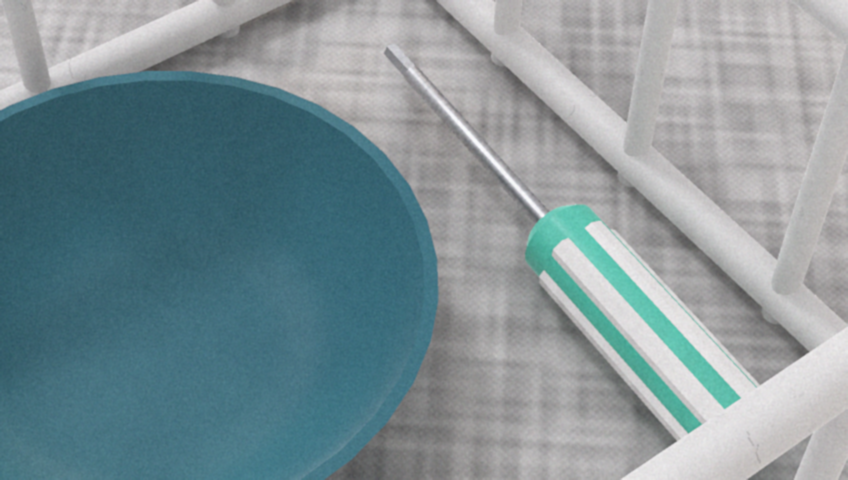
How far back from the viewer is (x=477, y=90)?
15.76 inches

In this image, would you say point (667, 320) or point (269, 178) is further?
point (269, 178)

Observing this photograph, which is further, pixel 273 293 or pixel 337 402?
pixel 273 293

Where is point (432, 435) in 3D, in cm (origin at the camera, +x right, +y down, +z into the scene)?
(0.2, 4.2, 33.5)

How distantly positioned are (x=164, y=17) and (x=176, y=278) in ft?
0.26

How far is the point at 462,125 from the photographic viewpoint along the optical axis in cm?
37.5

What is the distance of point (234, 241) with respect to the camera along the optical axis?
1.187 ft

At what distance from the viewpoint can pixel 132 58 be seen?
39.2cm

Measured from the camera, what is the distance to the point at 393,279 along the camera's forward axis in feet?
1.10

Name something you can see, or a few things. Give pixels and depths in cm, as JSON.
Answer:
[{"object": "screwdriver", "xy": [610, 292], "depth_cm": 33.6}]

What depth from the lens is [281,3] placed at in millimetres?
412

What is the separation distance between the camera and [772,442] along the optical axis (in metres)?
0.23

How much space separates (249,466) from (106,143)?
0.293 feet

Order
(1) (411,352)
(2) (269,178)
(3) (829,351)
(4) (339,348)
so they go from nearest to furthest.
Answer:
(3) (829,351), (1) (411,352), (4) (339,348), (2) (269,178)

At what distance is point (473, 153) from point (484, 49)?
0.05 metres

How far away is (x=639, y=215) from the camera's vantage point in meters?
0.38

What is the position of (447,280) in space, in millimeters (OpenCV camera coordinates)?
(5, 9, 361)

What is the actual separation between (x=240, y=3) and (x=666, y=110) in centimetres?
11.4
